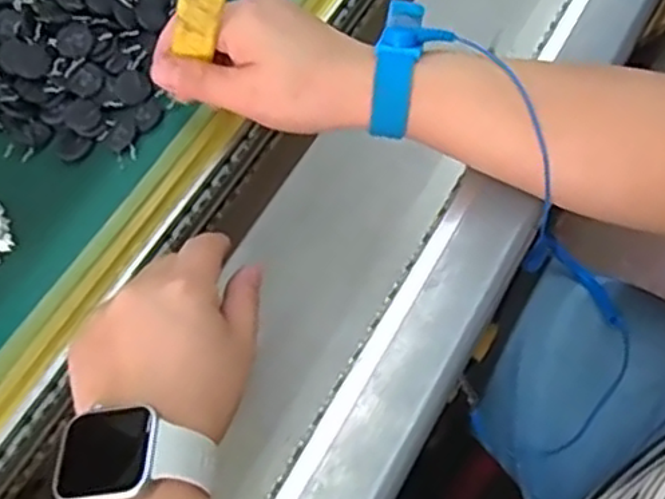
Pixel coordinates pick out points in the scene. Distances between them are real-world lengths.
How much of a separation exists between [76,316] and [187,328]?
94 mm

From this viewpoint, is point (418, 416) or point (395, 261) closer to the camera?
point (418, 416)

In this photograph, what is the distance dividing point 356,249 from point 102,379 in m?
0.236

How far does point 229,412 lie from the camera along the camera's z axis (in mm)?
336

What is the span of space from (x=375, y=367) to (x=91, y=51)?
238 millimetres

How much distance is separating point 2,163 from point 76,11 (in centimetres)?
9.6

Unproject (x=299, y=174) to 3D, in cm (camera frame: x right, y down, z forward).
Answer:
(-2.3, -5.2, 53.2)

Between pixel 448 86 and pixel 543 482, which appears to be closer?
pixel 448 86

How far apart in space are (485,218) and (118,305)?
0.194 meters

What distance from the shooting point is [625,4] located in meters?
0.475

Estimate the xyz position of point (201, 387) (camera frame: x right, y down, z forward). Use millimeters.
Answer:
(-55, 58, 328)

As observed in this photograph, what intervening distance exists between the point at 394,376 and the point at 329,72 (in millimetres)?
153

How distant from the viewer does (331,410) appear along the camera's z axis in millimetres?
382

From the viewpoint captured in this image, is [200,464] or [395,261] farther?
[395,261]

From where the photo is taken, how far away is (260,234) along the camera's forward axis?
1.706ft

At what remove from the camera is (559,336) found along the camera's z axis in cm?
56.9

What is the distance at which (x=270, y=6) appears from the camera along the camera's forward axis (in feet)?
1.257

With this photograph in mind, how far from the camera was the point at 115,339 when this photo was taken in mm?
336

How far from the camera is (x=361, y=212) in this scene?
21.06 inches

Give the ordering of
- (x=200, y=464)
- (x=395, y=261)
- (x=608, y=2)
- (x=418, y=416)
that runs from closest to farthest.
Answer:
(x=200, y=464), (x=418, y=416), (x=608, y=2), (x=395, y=261)

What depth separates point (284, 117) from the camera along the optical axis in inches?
15.15

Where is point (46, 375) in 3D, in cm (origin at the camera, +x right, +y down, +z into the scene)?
(-14.1, 6.2, 39.1)

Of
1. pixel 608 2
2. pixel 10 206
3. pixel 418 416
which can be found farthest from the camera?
pixel 608 2
